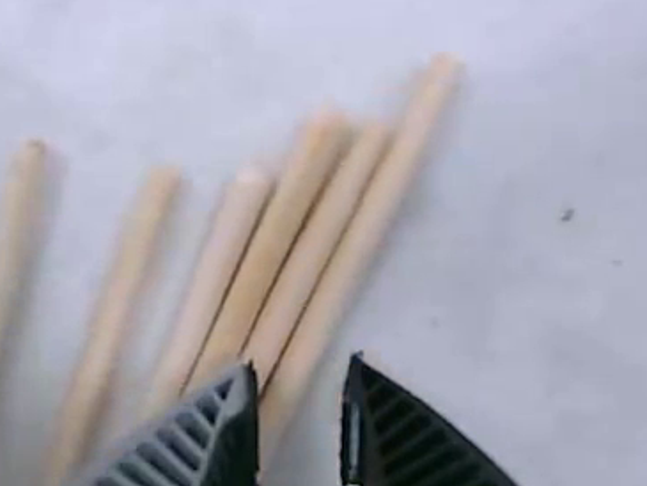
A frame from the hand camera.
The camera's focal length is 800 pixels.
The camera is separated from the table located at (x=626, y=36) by 11.7 cm.
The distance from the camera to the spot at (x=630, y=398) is 13.8 cm.
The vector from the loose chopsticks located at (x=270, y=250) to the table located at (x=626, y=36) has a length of 6.2 cm.
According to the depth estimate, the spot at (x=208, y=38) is 12.0 cm from the camera.
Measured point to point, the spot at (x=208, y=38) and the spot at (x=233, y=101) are 1.0 cm apart.
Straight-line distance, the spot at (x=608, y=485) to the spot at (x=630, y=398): 1.8 cm.
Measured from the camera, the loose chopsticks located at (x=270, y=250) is 13.0 cm away.
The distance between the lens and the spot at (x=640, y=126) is 12.2 cm.
